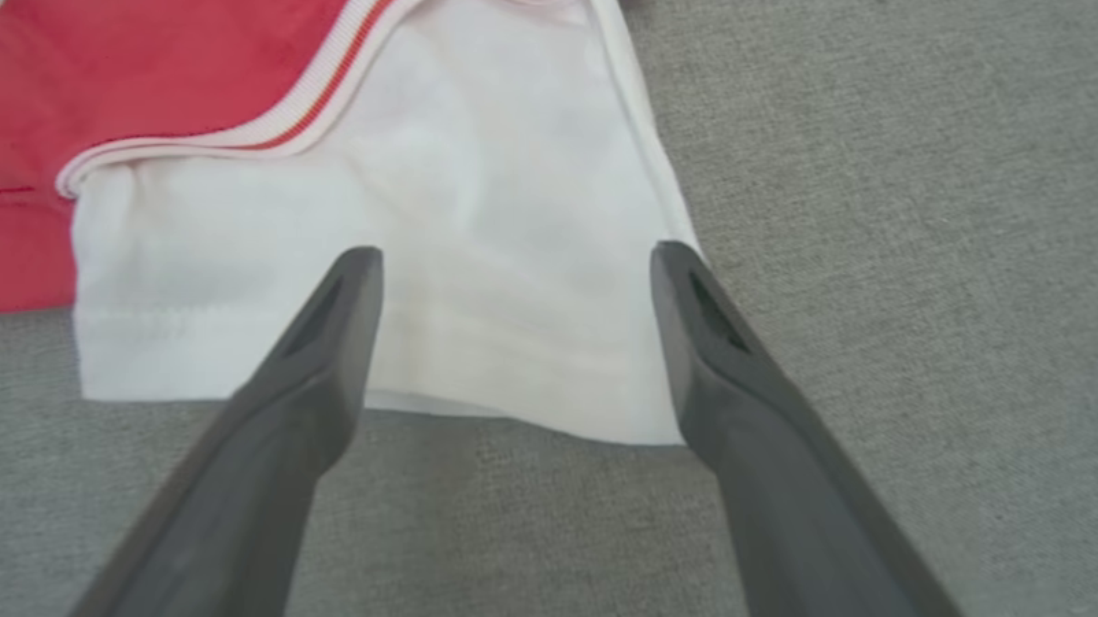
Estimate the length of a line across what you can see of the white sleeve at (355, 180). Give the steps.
Actual size ≈ 11.6 cm
Opposite edges: (115, 164), (684, 203)
Size in the image = sqrt((684 - 115)^2 + (203 - 164)^2) = 570 px
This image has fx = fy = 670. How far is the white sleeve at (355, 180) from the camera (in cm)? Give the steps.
Distance from the camera = focal length * actual size / size in the image = 670 * 11.6 / 570 = 13.6 cm
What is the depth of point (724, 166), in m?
0.163
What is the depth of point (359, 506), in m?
0.145
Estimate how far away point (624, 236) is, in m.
0.150
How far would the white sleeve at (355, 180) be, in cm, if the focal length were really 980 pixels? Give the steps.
Distance from the camera = focal length * actual size / size in the image = 980 * 11.6 / 570 = 19.9 cm
